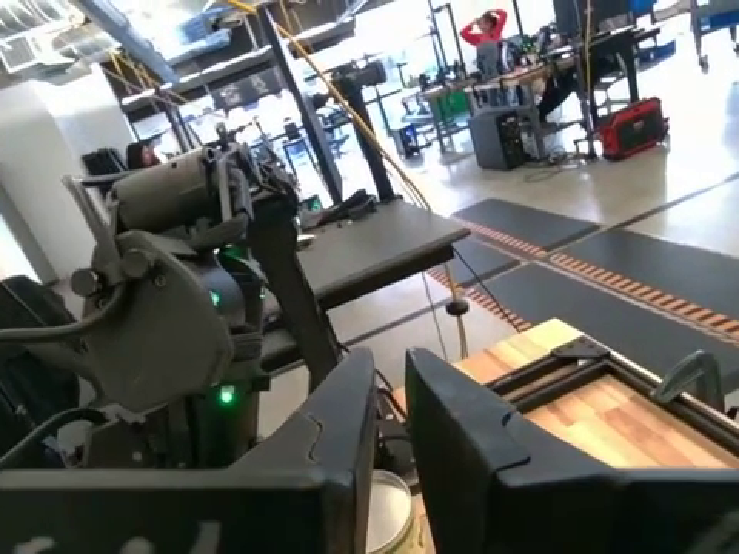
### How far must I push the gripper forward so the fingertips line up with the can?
About 14.2 cm.

